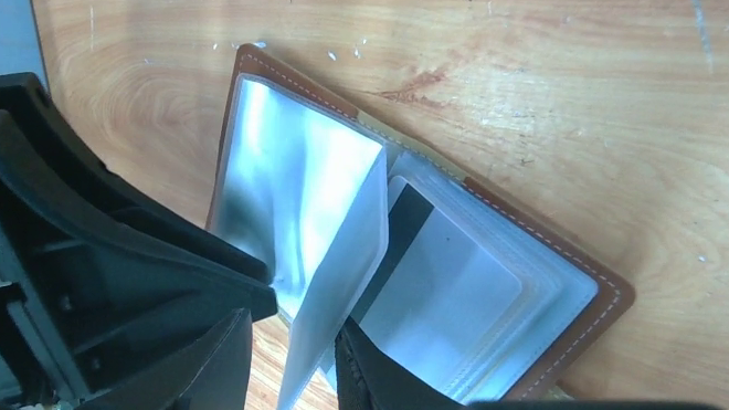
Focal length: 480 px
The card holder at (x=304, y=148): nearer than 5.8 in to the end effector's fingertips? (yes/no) yes
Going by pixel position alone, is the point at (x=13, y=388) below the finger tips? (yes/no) yes
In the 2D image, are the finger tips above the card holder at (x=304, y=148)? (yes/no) no
